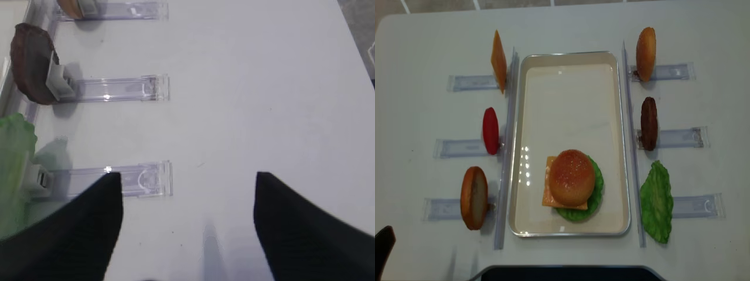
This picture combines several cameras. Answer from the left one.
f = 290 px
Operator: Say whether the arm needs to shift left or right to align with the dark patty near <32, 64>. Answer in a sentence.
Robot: Relative to the gripper, the dark patty near <32, 64> is on the left.
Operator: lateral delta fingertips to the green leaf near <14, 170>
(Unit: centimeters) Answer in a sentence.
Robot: The arm's lateral step to align the jaws with the green leaf near <14, 170> is 15.6 centimeters left.
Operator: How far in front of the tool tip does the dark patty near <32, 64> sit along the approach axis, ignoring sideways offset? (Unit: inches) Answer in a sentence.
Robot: The dark patty near <32, 64> lies ahead of the gripper tips, along the gripper axis, by 8.0 inches.
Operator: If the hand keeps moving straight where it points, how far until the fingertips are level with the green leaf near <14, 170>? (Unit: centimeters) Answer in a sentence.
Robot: The gripper's remaining advance to be level with the green leaf near <14, 170> is 12.6 centimeters.
